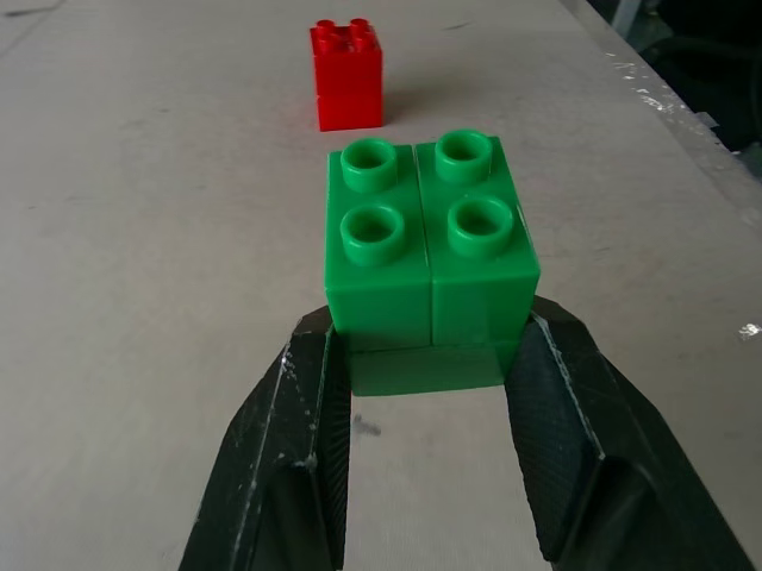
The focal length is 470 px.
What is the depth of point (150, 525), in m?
0.107
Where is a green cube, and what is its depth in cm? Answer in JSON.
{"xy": [376, 267], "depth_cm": 7.5}
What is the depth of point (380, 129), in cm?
21.8
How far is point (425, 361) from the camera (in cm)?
9.0
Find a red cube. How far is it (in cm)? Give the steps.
Location: (348, 56)
Endpoints: (345, 27), (352, 128)
Apparent size = sqrt((352 - 345)^2 + (128 - 27)^2) = 101 px
Real size ≈ 4.4 cm
Depth = focal length * real size / apparent size = 470 * 4.4 / 101 = 20.5 cm
